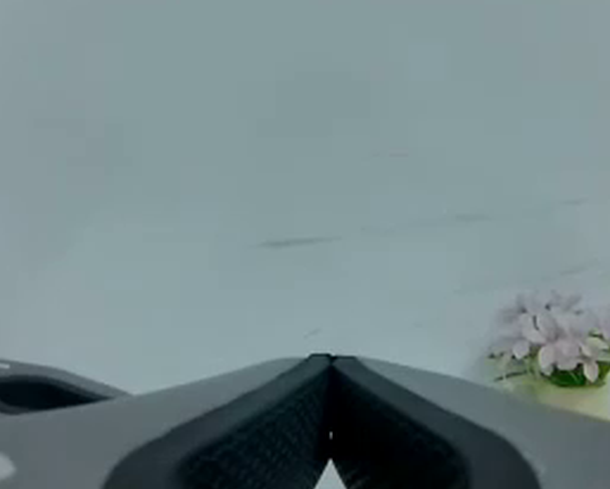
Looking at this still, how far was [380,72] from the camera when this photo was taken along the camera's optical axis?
0.488 m

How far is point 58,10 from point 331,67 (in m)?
0.525

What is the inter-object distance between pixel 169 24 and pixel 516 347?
69.0cm

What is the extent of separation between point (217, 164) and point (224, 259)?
0.136 meters

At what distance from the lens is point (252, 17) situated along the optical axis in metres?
0.496

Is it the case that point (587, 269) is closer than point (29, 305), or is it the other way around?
point (587, 269)

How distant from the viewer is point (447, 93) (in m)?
0.482

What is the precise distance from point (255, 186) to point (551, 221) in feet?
1.474

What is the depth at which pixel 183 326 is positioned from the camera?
1.667ft

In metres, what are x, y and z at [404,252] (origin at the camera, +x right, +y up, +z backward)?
(0.138, -0.013, -0.490)

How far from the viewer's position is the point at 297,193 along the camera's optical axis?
1.634ft

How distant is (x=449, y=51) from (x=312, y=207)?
0.329 m

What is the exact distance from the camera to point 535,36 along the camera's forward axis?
0.469 m

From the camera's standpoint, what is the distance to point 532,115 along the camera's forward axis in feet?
1.551

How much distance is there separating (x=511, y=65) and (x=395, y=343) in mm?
470

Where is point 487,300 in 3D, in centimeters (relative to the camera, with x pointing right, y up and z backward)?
(26.1, -8.6, -48.2)

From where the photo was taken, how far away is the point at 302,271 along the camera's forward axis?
498 mm

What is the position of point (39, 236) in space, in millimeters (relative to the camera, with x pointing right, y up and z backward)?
(-430, 1, -518)

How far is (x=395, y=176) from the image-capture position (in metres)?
0.489
